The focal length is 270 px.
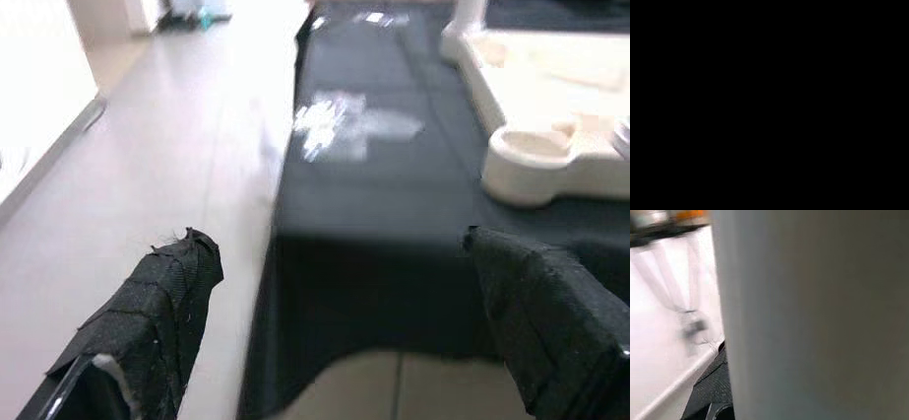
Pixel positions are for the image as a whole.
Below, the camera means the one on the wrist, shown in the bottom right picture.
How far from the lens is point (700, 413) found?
6.8 cm

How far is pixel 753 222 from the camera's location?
0.129 ft

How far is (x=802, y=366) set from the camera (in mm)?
48

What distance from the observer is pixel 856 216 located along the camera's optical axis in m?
0.034

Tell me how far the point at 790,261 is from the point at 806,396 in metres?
0.026

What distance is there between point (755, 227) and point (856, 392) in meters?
0.034

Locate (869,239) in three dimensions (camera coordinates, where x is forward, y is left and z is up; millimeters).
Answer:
(35, -14, 10)

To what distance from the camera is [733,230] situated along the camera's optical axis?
42 millimetres

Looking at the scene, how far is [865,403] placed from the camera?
5.0cm

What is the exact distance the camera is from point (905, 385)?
1.87 inches

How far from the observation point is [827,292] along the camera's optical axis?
0.040m

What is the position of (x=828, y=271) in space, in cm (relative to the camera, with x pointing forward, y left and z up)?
(3.8, -0.9, 0.6)

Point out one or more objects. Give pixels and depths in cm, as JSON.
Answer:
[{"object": "leg", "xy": [838, 288], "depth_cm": 3.9}]
